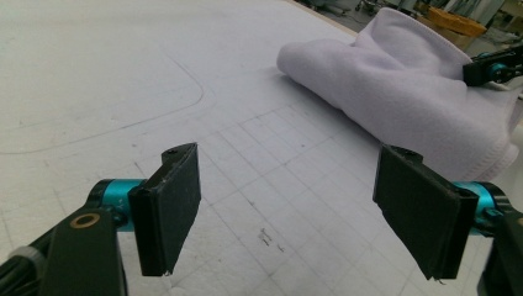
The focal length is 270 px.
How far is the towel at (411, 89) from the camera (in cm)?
20.6
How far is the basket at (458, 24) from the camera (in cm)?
218.4
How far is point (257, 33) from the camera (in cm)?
35.3
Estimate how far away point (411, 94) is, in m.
0.200
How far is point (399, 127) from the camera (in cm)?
20.5
